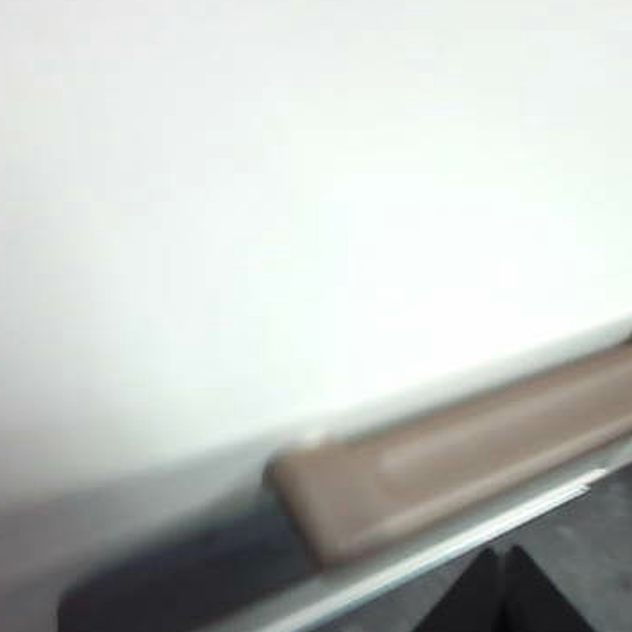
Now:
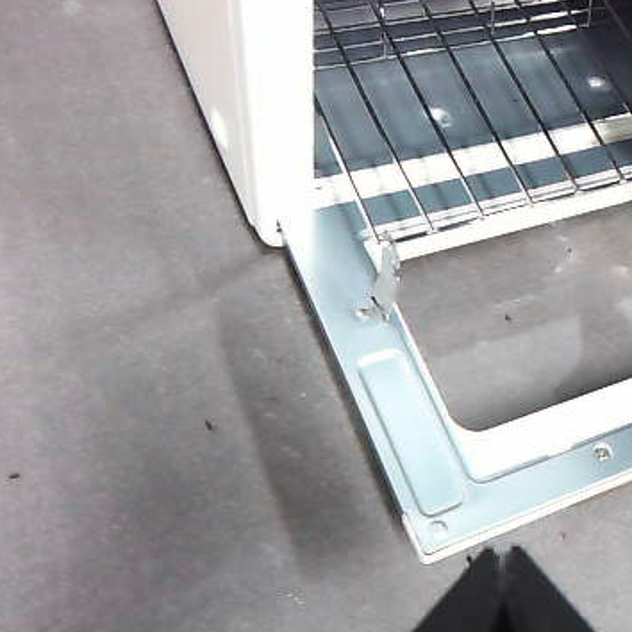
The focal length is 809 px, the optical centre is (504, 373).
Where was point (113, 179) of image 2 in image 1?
out of view
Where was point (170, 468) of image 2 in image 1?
out of view
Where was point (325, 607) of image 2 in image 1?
out of view
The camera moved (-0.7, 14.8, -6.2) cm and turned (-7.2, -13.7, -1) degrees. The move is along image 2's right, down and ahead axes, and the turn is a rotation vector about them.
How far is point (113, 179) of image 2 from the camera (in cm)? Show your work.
In image 1: out of view, so can't triangulate
Depth by eye ≈ 39.4 cm
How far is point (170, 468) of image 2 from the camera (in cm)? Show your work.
In image 1: out of view, so can't triangulate
Depth by eye ≈ 33.3 cm
